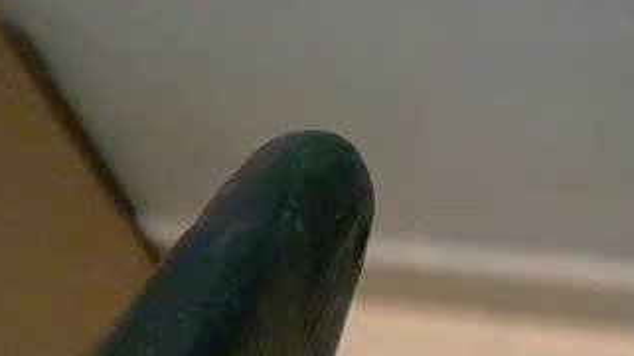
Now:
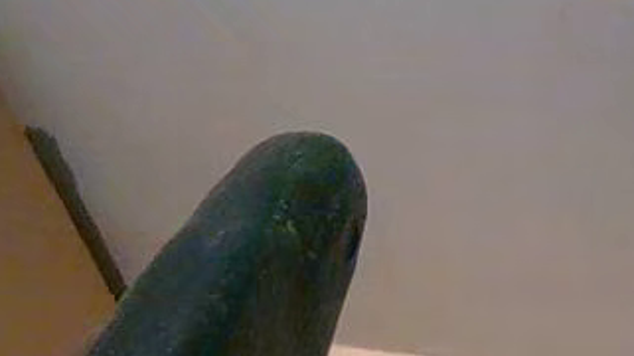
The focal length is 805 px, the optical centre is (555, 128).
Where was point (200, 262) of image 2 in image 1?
on the gripper
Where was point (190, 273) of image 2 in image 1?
on the gripper
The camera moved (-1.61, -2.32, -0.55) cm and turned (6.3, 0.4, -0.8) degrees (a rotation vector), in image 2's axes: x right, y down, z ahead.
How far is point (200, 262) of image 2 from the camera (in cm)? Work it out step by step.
Match in image 1: it moves with the camera, so can't triangulate
Depth ≈ 6.9 cm
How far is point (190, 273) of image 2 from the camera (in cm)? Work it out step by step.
Match in image 1: it moves with the camera, so can't triangulate
Depth ≈ 6.8 cm
